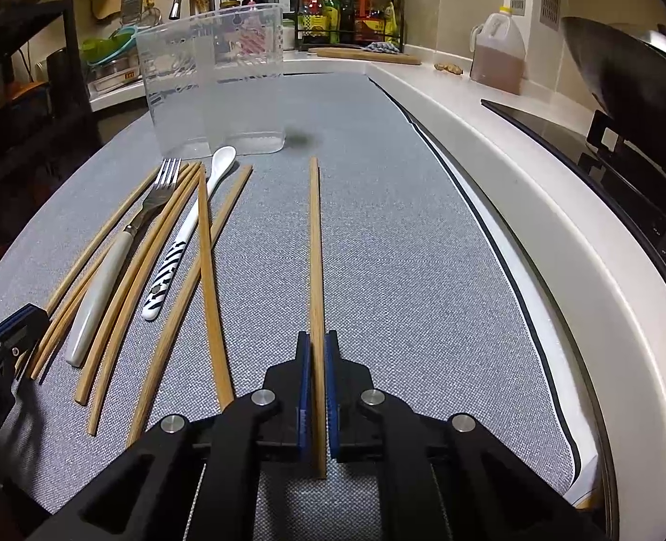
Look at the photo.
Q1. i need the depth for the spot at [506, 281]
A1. 162 millimetres

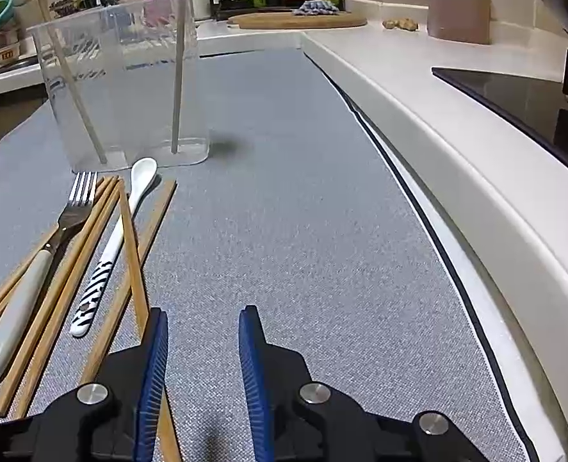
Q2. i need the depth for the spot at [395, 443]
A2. 72 millimetres

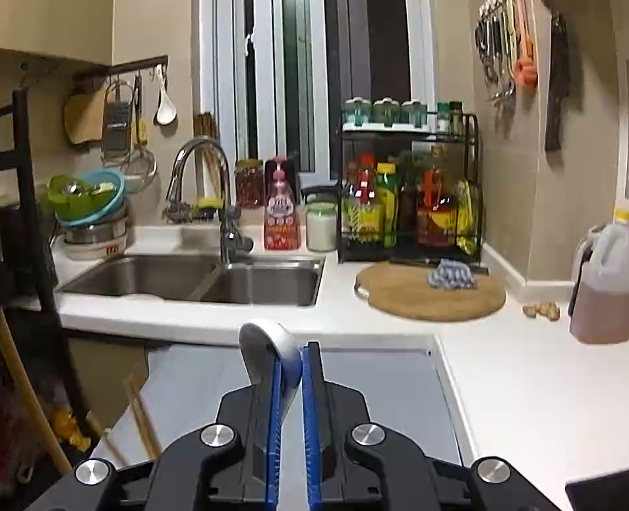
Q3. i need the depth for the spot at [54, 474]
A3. 727 millimetres

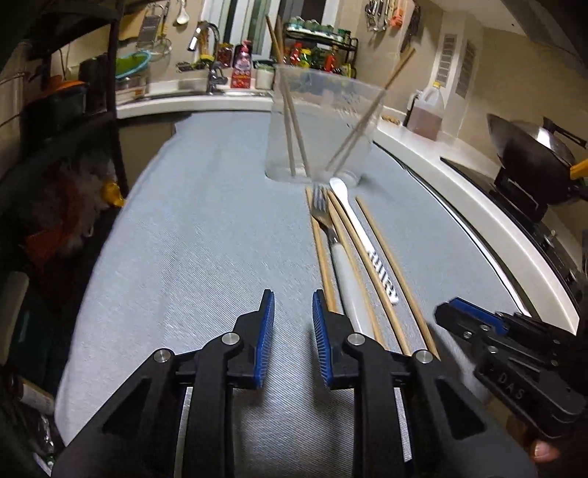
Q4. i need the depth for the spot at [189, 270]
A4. 165 millimetres

